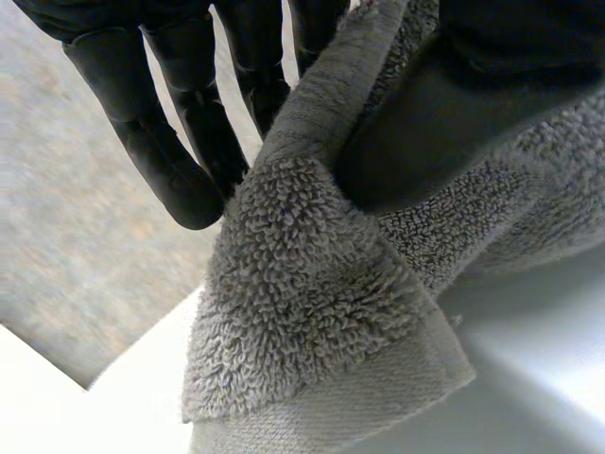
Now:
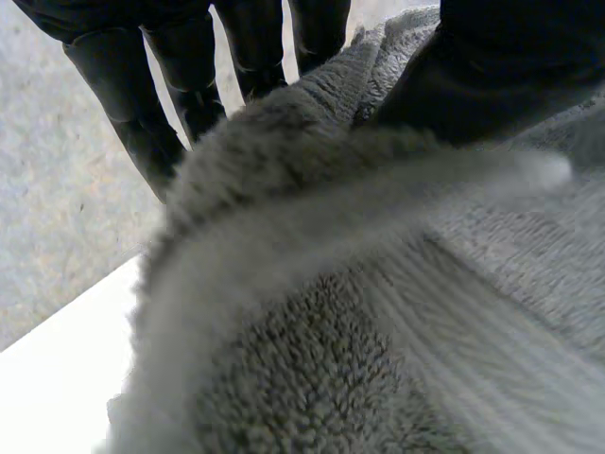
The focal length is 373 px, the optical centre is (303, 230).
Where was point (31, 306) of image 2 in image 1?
[175, 289]
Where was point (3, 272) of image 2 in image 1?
[156, 265]
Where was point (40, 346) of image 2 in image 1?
[181, 320]
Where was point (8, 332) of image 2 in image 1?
[163, 307]
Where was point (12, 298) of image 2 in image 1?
[163, 283]
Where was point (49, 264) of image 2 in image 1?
[184, 257]
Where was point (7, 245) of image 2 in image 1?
[156, 245]
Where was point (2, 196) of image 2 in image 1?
[150, 210]
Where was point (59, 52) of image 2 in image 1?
hidden
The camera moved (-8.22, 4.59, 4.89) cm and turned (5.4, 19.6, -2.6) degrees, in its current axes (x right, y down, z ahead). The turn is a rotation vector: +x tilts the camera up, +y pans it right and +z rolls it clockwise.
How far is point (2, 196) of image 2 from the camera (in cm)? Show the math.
Same point in image 1: (150, 210)
Lens distortion: small
Without the rotation = (150, 210) rotated by (-5.4, -19.6, 2.6) degrees = (-31, 233)
Shift in y = 233 - 196 = 37 px
Pixels from centre = 233 - 230 = 3 px
Depth = (focal length * move down - pixels from centre * move ahead) / shift = (373 * 4.59 - 3 * 4.89) / 37 = (1712.07 - 14.67) / 37 = 1697.4 / 37 = 45.9 cm
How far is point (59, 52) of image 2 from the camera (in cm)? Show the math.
Same point in image 1: hidden, so can't triangulate
Estimated depth: about 48.3 cm
